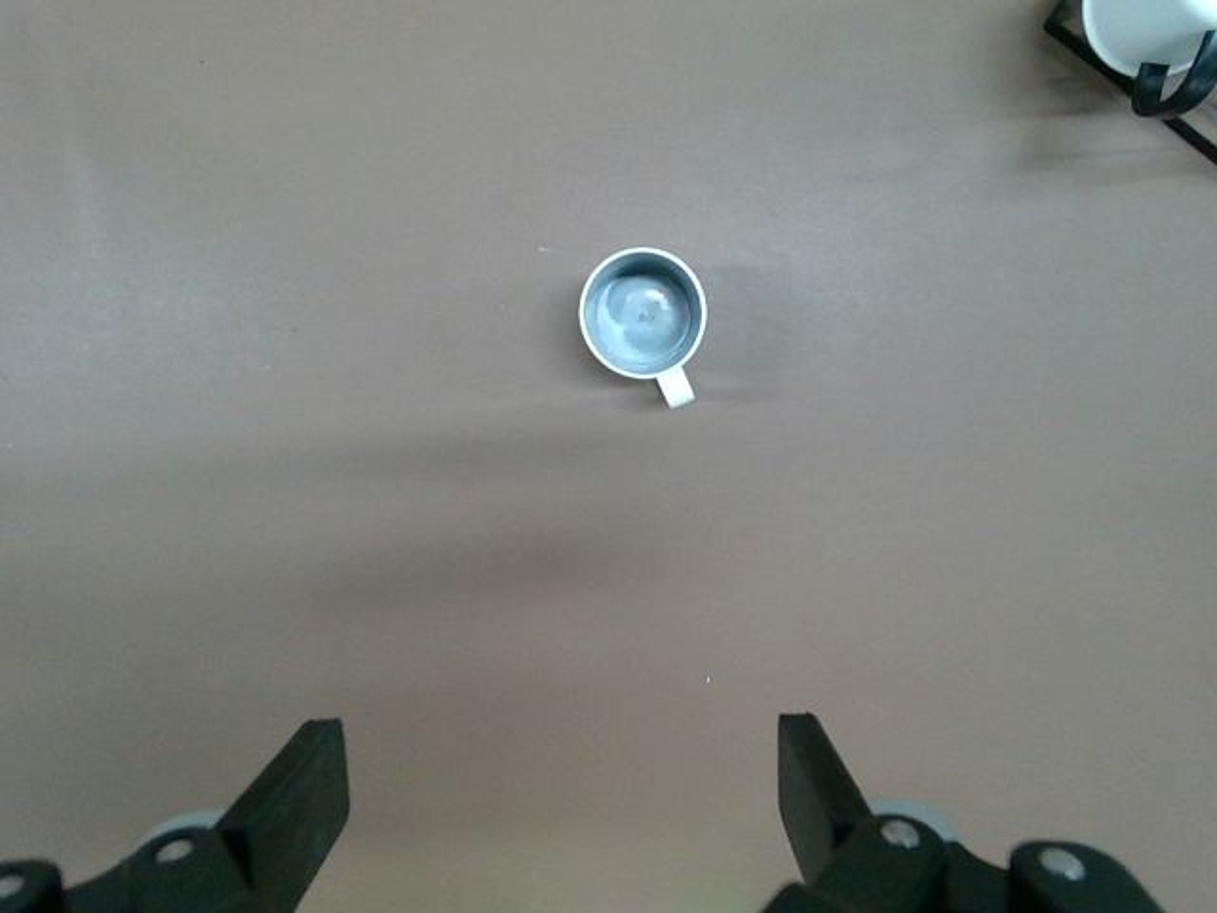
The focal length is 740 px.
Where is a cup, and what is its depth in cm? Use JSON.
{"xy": [643, 299], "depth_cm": 55.3}
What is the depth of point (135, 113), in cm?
55.3
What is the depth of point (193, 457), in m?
0.601
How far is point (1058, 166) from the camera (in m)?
0.527
